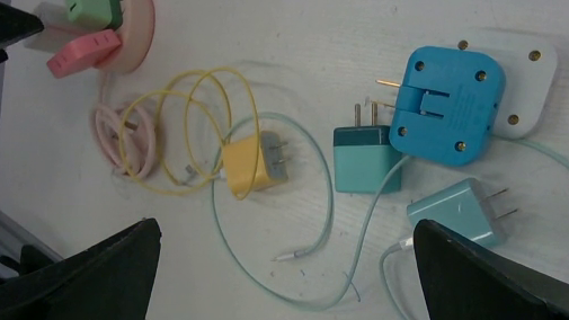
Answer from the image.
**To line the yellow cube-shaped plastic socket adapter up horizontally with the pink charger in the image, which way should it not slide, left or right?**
Right

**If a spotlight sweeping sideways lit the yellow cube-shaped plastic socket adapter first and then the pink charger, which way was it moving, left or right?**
Left

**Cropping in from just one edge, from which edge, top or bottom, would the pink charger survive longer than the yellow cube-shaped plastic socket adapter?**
Bottom

